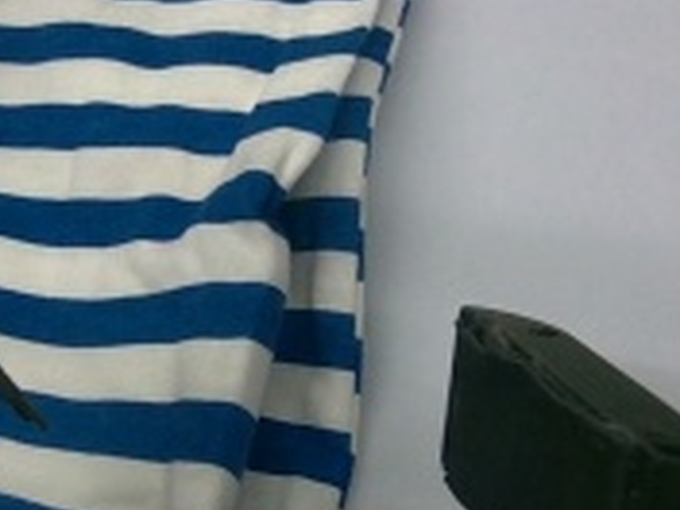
extra depth of pixel (407, 202) over pixel (295, 148): 2.9 cm
pixel (117, 52) depth: 15.8 cm
measured depth of pixel (191, 334): 12.4 cm
pixel (9, 202) depth (from camera): 15.0 cm
pixel (326, 253) z-depth: 14.3 cm
est. distance pixel (191, 334) to pixel (295, 148): 3.4 cm
pixel (577, 52) depth: 17.9 cm
